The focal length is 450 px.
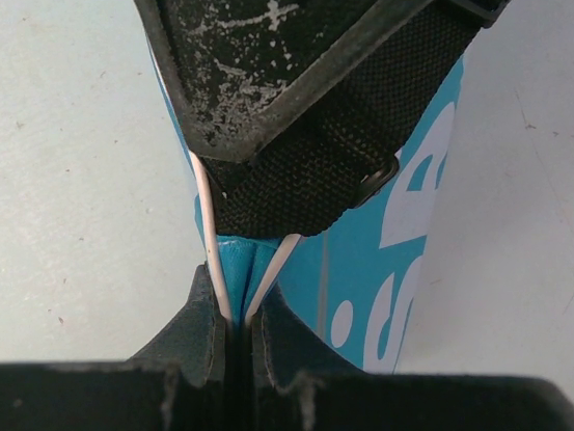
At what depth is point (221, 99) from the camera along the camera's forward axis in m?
0.071

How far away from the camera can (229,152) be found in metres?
0.078

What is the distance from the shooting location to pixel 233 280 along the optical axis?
3.99 inches

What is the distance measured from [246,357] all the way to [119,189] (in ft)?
0.671

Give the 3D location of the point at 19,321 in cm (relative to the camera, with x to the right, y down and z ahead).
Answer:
(-16.3, 6.5, 25.6)

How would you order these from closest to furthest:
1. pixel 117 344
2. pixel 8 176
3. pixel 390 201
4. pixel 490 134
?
pixel 390 201 → pixel 8 176 → pixel 117 344 → pixel 490 134

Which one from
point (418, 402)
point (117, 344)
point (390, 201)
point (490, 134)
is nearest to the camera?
point (418, 402)

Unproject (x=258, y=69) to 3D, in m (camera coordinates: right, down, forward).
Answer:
(-0.004, -0.021, 0.066)

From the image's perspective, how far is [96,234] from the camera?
0.263m

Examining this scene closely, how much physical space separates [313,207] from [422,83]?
0.036m

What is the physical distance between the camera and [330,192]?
0.094 meters

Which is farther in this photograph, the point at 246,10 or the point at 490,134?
the point at 490,134

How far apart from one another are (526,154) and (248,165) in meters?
0.298

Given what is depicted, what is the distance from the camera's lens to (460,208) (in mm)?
322

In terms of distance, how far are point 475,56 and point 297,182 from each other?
27.3 centimetres

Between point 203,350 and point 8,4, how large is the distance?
26.0 centimetres

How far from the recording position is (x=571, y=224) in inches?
13.56

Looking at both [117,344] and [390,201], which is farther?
[117,344]

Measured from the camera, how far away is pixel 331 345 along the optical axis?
0.191 m

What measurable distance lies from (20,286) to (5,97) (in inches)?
4.40

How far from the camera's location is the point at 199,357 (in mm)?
77

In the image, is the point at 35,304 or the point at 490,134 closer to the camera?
the point at 35,304

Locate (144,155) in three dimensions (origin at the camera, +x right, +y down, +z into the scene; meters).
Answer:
(-0.087, -0.037, 0.266)
